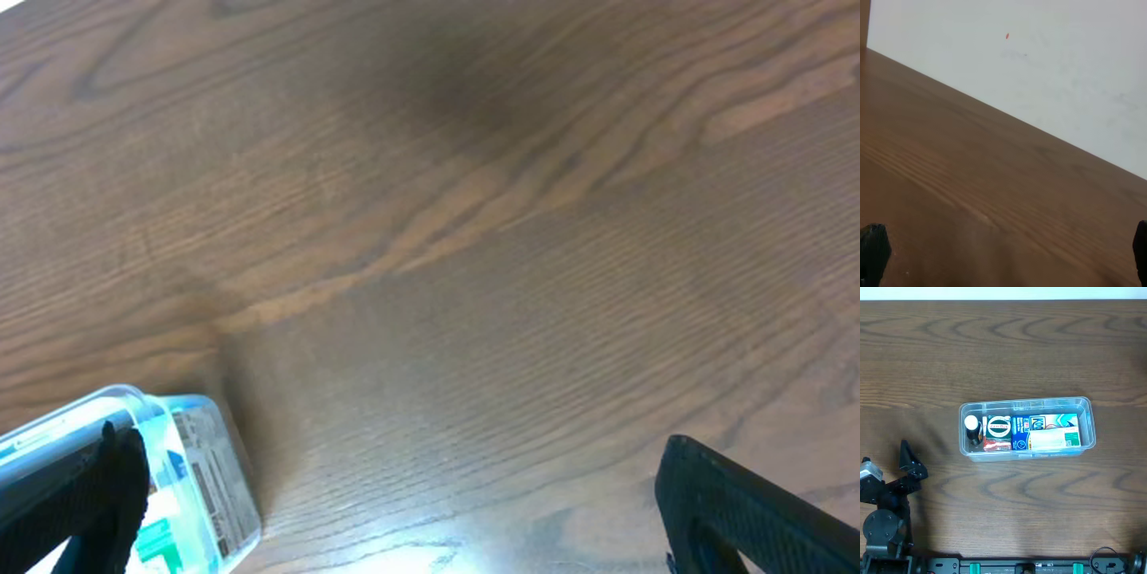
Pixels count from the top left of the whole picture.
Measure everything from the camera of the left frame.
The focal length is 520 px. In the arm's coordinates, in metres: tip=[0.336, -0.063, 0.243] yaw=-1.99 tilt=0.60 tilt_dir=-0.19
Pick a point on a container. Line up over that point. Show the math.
Container: pixel (40, 442)
Going straight down, the gripper lands at: (463, 397)
Offset right in the image ≈ -0.221 m
Offset up in the image ≈ -0.021 m
Image right, in the arm's axes = (cos(yaw), sin(yaw)) = (cos(-1.99), sin(-1.99)) = (-0.407, -0.913)
Image up, in the arm's axes = (-sin(yaw), cos(yaw)) = (0.913, -0.407)
Move = offset right · image right + offset up · image up = -0.221 · (-0.407, -0.913) + (-0.021) · (0.913, -0.407) = (0.071, 0.210) m
Goal = tip + move = (0.336, -0.063) + (0.071, 0.210) = (0.407, 0.147) m
Distance to move = √(0.071² + 0.210²) = 0.222 m
Lined up before moving (within 0.02 m)? 0.222 ≥ 0.02, so no
